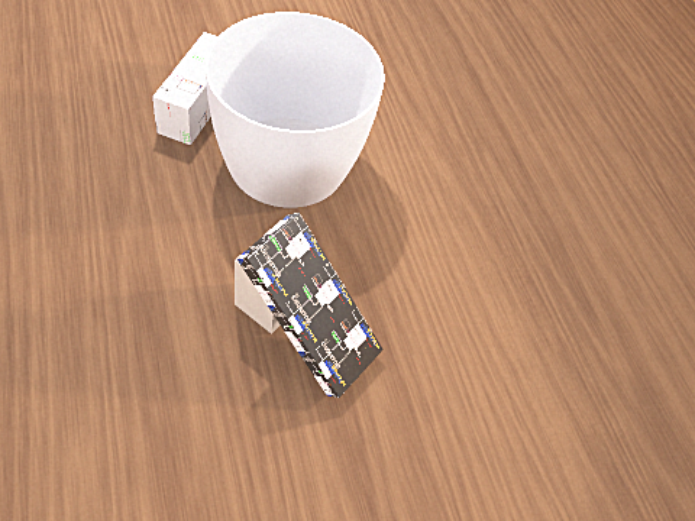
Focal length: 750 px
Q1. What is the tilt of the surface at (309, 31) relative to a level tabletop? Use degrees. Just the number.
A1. 88

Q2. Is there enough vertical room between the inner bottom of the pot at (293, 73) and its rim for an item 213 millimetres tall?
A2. No

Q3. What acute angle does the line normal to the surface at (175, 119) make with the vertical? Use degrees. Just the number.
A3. 90

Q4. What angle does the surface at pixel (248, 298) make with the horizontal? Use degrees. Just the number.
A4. 90

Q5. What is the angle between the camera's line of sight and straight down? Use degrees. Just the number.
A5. 36

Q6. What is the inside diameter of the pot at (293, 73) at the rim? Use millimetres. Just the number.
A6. 185

